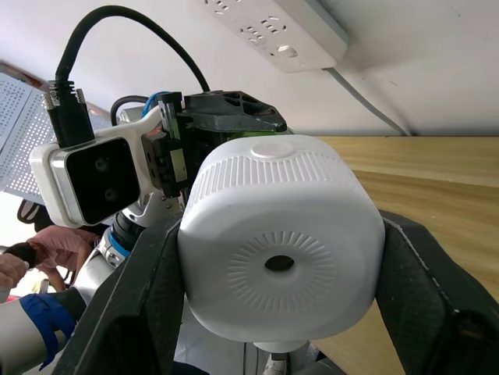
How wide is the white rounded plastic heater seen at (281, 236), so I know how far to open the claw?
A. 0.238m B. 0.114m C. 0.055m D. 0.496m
C.
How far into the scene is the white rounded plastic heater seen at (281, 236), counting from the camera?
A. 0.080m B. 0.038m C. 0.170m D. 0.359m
A.
